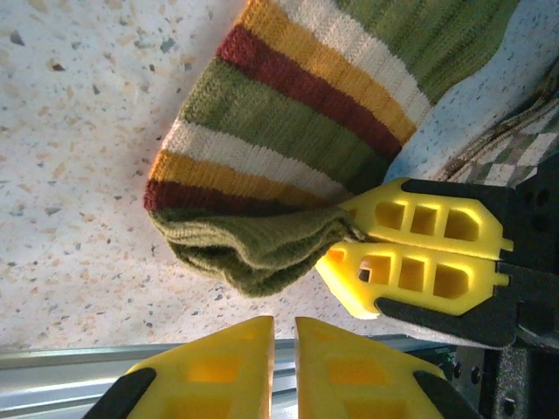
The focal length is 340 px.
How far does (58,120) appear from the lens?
0.274 ft

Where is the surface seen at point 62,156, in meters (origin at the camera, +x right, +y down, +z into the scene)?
(-0.057, -0.014, 0.089)

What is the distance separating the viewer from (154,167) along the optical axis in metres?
0.092

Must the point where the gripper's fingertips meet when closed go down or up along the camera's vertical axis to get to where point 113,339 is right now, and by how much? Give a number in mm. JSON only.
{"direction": "down", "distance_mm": 20}

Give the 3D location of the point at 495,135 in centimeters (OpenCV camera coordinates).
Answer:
(11.6, -3.9, 18.1)

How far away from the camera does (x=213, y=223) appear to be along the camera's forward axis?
9.2 centimetres

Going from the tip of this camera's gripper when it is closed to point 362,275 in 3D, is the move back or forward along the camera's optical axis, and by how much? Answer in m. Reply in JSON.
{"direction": "forward", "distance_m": 0.029}

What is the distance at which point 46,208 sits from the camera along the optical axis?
9.5 cm

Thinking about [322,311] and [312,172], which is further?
[322,311]

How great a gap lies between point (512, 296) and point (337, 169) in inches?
2.69

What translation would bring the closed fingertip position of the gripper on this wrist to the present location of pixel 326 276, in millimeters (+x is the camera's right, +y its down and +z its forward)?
(17, -8, 38)

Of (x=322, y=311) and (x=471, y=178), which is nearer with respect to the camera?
(x=471, y=178)

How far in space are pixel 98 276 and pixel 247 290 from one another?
58mm

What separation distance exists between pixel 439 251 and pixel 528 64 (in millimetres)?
124

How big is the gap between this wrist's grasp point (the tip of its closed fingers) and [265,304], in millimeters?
89

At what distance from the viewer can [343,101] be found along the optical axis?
112mm

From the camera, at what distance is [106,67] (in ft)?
0.268

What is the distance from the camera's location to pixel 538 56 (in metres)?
0.166

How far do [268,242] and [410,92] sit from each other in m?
0.083

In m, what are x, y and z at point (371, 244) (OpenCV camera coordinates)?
(0.033, 0.013, 0.121)

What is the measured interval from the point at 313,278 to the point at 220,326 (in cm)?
5.5

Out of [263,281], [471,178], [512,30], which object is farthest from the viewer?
[471,178]

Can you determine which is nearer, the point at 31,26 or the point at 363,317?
the point at 31,26

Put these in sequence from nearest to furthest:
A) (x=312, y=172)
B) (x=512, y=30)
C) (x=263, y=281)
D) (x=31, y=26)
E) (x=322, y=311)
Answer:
(x=31, y=26) < (x=263, y=281) < (x=312, y=172) < (x=512, y=30) < (x=322, y=311)

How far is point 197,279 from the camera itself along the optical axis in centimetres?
14.3

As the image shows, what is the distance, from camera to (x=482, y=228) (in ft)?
0.359

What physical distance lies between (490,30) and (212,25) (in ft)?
0.332
